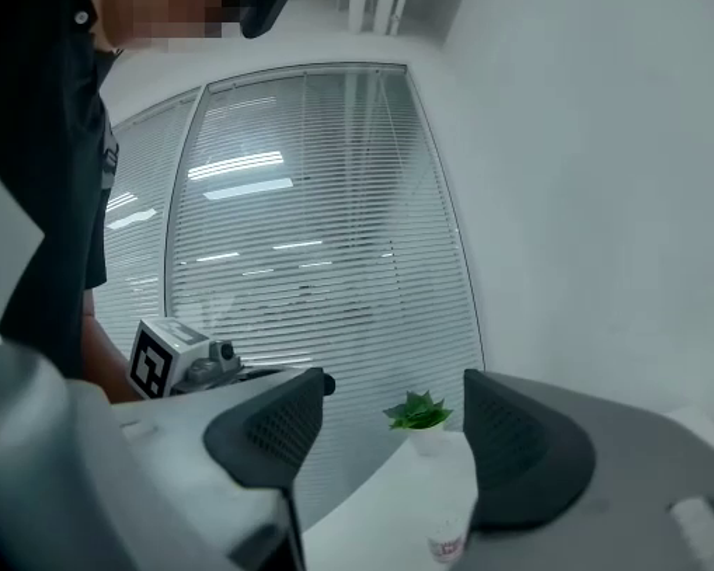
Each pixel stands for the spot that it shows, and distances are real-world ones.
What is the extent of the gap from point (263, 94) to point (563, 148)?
1.28m

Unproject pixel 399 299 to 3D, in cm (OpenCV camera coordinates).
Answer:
(14.0, 4.8, 70.0)

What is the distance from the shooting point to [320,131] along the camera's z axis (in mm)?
769

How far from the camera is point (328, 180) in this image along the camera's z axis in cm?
74.1

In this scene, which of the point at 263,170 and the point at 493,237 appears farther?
the point at 263,170

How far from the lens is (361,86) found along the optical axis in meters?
0.81

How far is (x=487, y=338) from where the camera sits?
688 mm

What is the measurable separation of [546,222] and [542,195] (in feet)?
0.28

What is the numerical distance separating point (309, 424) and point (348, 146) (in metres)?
0.92

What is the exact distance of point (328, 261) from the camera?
70.7 cm

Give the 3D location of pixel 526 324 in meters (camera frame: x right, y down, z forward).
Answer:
(0.535, 0.138, 0.549)

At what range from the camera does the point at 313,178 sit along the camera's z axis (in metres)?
0.74

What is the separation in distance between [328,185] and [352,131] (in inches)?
11.74

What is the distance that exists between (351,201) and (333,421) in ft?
2.47

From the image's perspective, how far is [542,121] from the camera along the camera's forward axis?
0.37 m

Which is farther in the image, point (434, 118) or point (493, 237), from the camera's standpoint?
point (434, 118)

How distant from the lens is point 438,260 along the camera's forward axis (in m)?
0.72

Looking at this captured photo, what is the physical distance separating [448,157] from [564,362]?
889mm

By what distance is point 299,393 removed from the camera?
0.08 metres

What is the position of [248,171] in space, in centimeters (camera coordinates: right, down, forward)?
(-43.8, -43.5, 74.0)
